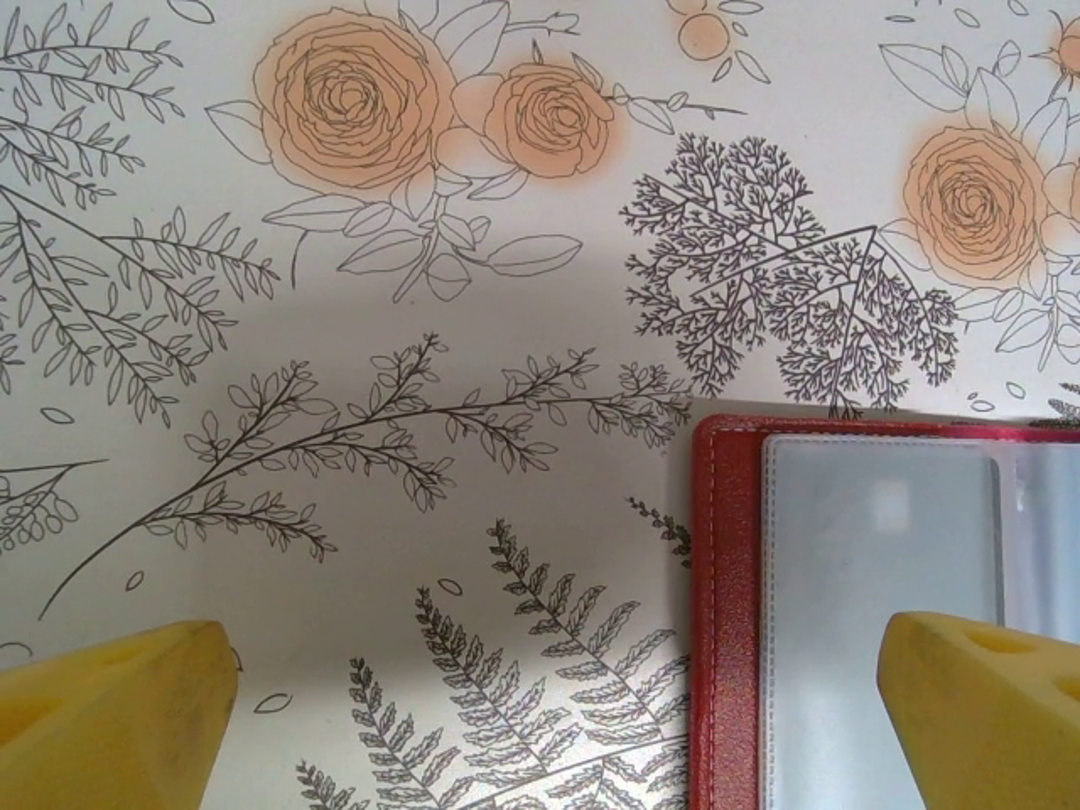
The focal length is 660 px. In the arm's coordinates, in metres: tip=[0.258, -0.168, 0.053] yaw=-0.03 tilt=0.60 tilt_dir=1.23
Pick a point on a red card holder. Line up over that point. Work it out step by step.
Red card holder: at (726, 696)
Spot straight below the gripper: (517, 599)
Gap right in the picture ≈ 0.042 m
Gap up in the picture ≈ -0.021 m
Picture right, in the arm's axes = (cos(yaw), sin(yaw)) = (cos(-0.03), sin(-0.03)) = (1.000, -0.030)
Picture up, in the arm's axes = (-sin(yaw), cos(yaw)) = (0.030, 1.000)
Move = gap right * picture right + gap up * picture up = 0.042 * (1.000, -0.030) + (-0.021) * (0.030, 1.000) = (0.041, -0.022) m
Goal = tip + move = (0.258, -0.168) + (0.041, -0.022) = (0.299, -0.190) m
Length of the move = sqrt(0.041^2 + (-0.022)^2) = 0.047 m
Lined up to begin with (within 0.02 m)? 0.047 >= 0.02, so no
